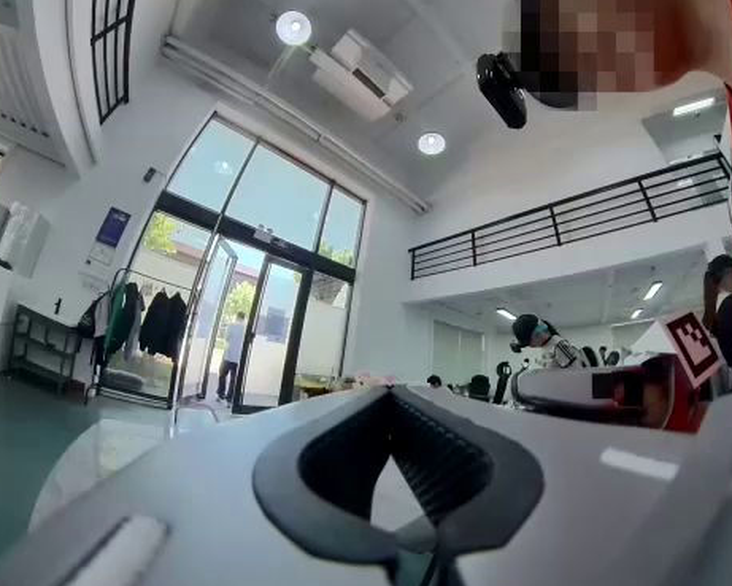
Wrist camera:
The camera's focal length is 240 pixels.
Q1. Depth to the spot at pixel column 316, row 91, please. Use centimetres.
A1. approximately 378.5 cm

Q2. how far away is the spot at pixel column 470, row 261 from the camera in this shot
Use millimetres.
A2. approximately 4311 mm

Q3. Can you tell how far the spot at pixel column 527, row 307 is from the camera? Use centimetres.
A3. approximately 519.7 cm

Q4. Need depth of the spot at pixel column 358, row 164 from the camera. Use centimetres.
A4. approximately 448.3 cm

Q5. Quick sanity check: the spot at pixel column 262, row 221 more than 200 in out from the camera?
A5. no

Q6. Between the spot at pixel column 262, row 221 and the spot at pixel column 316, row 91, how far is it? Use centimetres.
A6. approximately 287.7 cm

